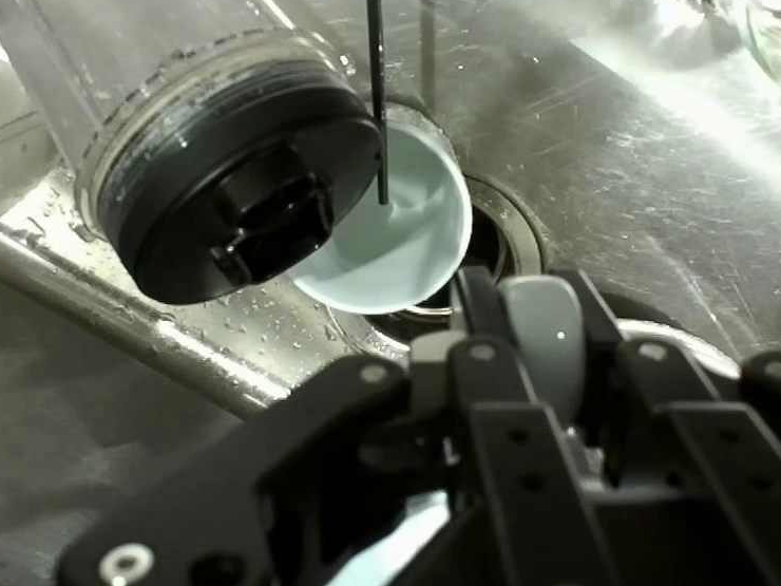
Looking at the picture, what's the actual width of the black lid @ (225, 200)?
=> 9.0 cm
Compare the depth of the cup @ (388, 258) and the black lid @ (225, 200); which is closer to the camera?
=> The black lid
